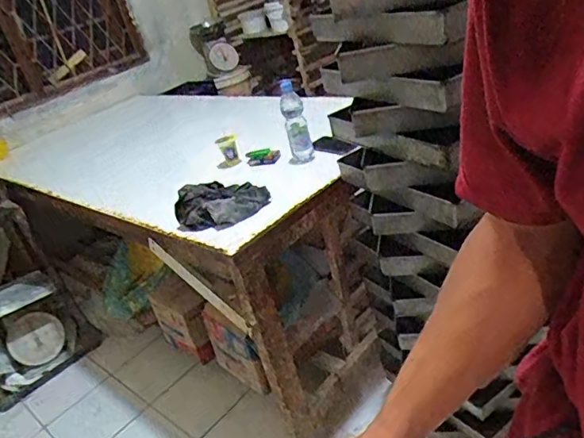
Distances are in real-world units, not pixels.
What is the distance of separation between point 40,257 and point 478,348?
80.67 inches

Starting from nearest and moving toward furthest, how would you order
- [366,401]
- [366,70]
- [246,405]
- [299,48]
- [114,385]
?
[366,70] < [366,401] < [246,405] < [114,385] < [299,48]

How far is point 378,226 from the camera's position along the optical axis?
1210 millimetres

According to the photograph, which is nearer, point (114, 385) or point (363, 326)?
point (363, 326)

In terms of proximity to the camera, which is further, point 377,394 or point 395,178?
point 377,394

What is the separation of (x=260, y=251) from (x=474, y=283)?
0.792 meters

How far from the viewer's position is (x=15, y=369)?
206.2cm

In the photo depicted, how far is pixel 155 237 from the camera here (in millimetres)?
1335

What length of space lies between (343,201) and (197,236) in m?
0.419

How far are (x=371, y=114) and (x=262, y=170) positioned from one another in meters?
0.506

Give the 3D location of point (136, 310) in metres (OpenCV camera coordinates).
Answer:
(-0.568, 0.336, 1.877)

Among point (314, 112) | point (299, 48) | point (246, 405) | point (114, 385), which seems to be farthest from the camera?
point (299, 48)

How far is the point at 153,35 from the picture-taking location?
8.372 feet

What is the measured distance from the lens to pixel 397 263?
122.0cm

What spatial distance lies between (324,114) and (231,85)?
1.397 meters

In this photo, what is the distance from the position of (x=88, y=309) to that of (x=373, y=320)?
1325 millimetres

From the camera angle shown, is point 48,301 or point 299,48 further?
point 299,48

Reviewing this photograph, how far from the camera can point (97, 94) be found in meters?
2.265

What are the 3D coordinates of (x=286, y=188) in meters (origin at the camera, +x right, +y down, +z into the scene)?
(-0.014, -0.085, 1.426)

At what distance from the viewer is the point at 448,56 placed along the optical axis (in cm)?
86.8

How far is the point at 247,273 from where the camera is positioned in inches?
46.95

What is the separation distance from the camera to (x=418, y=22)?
33.83 inches

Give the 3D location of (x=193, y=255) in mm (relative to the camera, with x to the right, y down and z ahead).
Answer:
(-255, 95, 1325)
